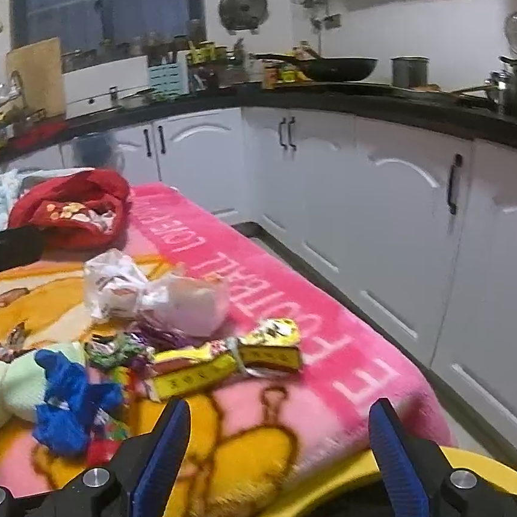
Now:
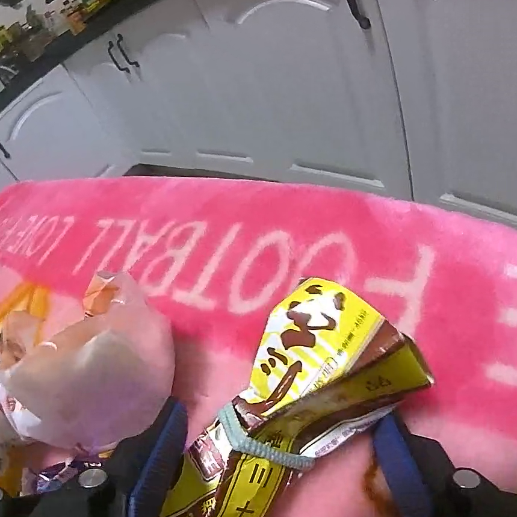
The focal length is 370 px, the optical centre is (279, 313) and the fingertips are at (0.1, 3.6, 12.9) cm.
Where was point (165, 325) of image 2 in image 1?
[227, 309]
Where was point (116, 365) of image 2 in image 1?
[206, 305]
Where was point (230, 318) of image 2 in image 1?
[254, 323]
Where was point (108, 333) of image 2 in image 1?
[212, 291]
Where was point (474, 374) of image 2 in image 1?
[327, 381]
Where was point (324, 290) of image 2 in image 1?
[290, 324]
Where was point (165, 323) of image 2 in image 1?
[228, 309]
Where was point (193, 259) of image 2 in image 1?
[254, 295]
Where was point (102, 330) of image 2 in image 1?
[211, 290]
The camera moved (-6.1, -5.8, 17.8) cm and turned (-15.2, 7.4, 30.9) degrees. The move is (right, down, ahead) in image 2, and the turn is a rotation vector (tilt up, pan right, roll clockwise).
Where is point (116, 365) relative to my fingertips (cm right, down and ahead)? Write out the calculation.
In image 1: (206, 305)
Lens distortion: large, but it has little effect on this depth
Without the rotation = (206, 305) rotated by (15.2, -7.4, -30.9) degrees = (134, 262)
Parallax in y = 262 - 365 = -103 px
Pixels from centre = 262 - 313 = -51 px
Depth = (focal length * move down - pixels from centre * move ahead) / parallax = (370 * (-5.8) - (-51) * 17.8) / (-103) = (-2146 - (-907.8)) / (-103) = -1238.2 / (-103) = 12.0 cm
Right of the camera ≈ -5.7 cm
Down from the camera ≈ 1.8 cm
Offset = (right, down, depth) - fingertips = (-5.7, 1.8, 12.0) - (0.1, 3.6, 12.9) = (-5.8, -1.8, -0.9) cm
Between the fingers? no
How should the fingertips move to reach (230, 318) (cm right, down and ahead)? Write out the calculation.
In image 1: (254, 323)
Lens distortion: small
Without the rotation = (254, 323) rotated by (15.2, -7.4, -30.9) degrees = (189, 252)
Parallax in y = 252 - 318 = -66 px
Pixels from centre = 252 - 313 = -61 px
Depth = (focal length * move down - pixels from centre * move ahead) / parallax = (370 * (-5.8) - (-61) * 17.8) / (-66) = (-2146 - (-1085.8)) / (-66) = -1060.2 / (-66) = 16.1 cm
Right of the camera = (x - centre x) * depth / focal length = (230 - 279) * 16.1 / 370 = -2.1 cm
Down from the camera = (y - centre y) * depth / focal length = (318 - 313) * 16.1 / 370 = 0.2 cm
Offset = (right, down, depth) - fingertips = (-2.1, 0.2, 16.1) - (0.1, 3.6, 12.9) = (-2.2, -3.4, 3.2) cm
Between the fingers? no
